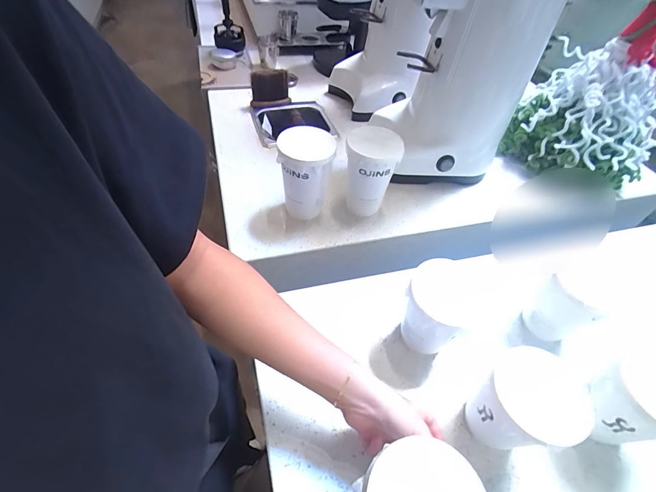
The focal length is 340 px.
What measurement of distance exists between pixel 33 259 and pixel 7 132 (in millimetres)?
54

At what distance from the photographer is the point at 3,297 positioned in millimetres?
142

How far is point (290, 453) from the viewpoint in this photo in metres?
0.368

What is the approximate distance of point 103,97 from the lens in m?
0.200

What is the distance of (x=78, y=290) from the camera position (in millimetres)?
165

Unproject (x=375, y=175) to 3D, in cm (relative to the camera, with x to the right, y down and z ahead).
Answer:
(7.3, -10.8, 52.5)

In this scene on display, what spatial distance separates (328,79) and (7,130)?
87.7 cm

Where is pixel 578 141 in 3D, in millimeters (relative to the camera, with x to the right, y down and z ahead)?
(481, -200, 653)

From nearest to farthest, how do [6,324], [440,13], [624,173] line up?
1. [6,324]
2. [440,13]
3. [624,173]

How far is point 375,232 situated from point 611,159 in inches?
18.74

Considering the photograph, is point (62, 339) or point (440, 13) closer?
point (62, 339)

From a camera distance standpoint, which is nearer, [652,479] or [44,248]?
[44,248]

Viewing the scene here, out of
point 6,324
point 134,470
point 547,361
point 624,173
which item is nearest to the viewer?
point 6,324

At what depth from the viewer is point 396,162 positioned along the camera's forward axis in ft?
1.702

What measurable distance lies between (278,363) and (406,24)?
589mm

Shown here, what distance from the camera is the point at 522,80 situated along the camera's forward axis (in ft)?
2.005

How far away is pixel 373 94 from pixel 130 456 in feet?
2.663

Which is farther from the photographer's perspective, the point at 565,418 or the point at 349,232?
the point at 349,232

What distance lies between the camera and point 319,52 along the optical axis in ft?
3.456

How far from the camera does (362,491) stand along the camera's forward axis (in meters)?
0.254

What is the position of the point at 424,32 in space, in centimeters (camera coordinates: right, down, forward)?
(16.1, -35.5, 56.6)

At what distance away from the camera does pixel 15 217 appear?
14.5cm

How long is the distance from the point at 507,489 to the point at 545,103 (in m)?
0.693
